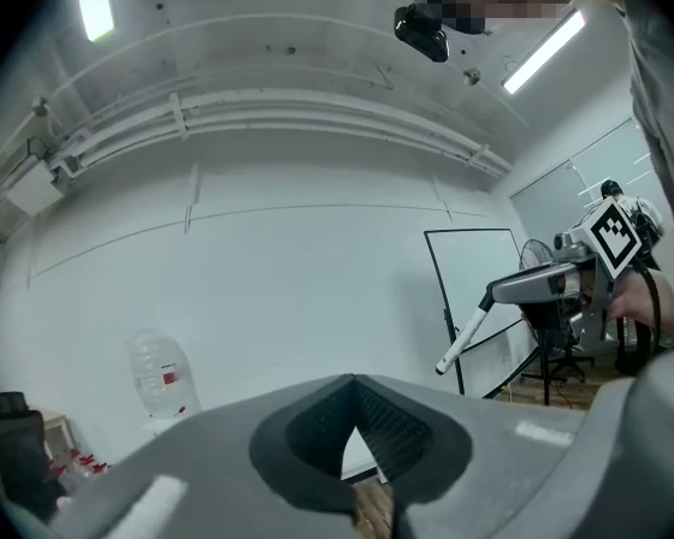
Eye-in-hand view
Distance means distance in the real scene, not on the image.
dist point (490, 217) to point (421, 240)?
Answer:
roughly 145 cm
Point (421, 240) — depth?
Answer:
roughly 151 cm
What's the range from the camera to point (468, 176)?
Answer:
roughly 215 cm
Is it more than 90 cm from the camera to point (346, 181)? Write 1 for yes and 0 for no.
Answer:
1
